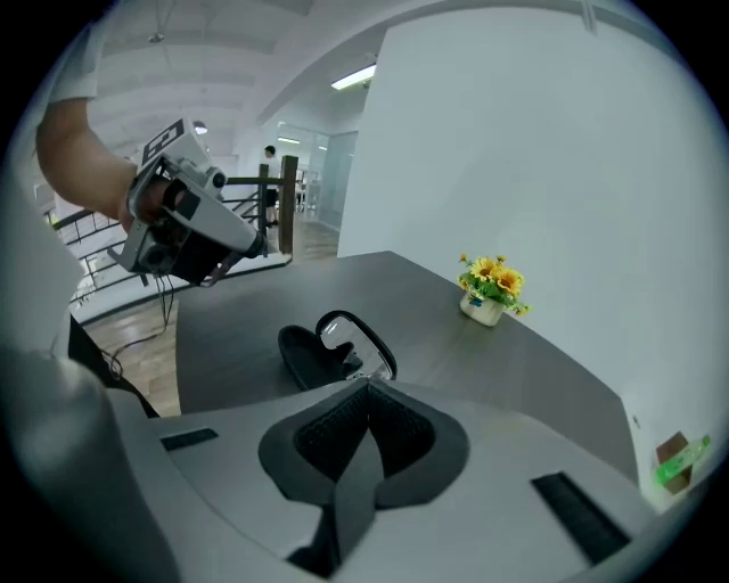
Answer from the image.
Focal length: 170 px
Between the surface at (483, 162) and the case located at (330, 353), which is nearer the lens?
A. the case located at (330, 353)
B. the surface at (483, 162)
A
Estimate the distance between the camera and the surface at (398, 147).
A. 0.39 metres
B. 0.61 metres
B
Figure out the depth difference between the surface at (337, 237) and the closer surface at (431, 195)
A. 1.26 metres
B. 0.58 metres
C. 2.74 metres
C
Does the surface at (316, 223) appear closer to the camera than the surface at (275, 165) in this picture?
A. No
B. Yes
A
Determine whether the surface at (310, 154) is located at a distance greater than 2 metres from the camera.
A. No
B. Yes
B
